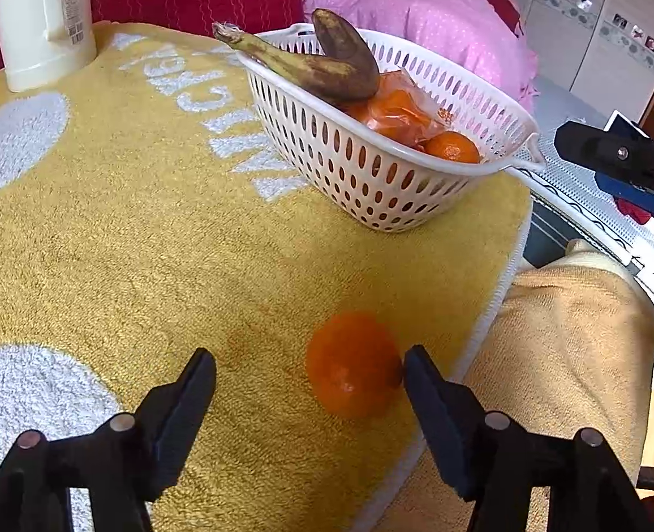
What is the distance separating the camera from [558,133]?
0.412 ft

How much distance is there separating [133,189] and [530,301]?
23.6 cm

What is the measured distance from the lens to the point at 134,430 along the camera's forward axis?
0.067 meters

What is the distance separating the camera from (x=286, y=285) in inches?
6.37

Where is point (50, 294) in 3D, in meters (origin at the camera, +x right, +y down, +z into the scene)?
(-0.136, 0.015, 0.131)

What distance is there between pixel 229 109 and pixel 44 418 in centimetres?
23.9

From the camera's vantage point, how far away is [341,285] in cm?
16.7

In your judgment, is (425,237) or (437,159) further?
(425,237)

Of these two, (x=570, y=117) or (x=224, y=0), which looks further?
(x=570, y=117)

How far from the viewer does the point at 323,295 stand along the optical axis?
162 mm

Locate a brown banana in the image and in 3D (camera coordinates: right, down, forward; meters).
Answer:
(313,64), at (-0.005, -0.094, 0.143)

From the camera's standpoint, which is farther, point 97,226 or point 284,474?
point 97,226

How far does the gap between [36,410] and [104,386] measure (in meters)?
0.037

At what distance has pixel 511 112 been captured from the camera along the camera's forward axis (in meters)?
0.204

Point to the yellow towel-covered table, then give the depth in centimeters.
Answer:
(115, 251), 15.4 centimeters

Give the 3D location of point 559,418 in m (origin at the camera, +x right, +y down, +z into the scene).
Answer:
(0.116, 0.075, 0.132)

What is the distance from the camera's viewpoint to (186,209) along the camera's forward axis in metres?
0.177

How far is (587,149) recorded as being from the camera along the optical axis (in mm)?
114

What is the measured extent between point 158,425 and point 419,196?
0.131 m

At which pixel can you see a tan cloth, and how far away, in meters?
(562, 341), 0.155 meters

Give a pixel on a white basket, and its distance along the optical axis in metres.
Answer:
[387,171], 0.136 metres

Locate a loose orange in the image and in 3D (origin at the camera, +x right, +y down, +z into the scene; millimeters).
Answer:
(351, 364), at (9, 34, 115)
